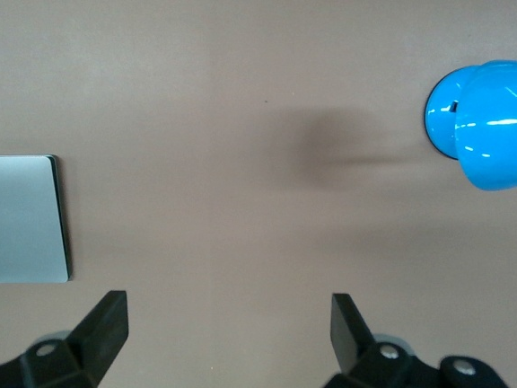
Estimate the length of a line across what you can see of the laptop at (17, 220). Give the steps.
Actual span ~ 21.3 cm
Edge pixels: (17, 155), (17, 282)
Apparent span = 282 - 155 = 127 px
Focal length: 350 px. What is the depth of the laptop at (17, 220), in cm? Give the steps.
Distance = focal length * actual span / apparent span = 350 * 21.3 / 127 = 58.7 cm
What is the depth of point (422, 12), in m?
0.498
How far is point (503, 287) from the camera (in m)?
0.573
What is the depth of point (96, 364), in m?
0.121
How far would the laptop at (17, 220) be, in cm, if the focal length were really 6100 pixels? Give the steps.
Distance = focal length * actual span / apparent span = 6100 * 21.3 / 127 = 1023.1 cm
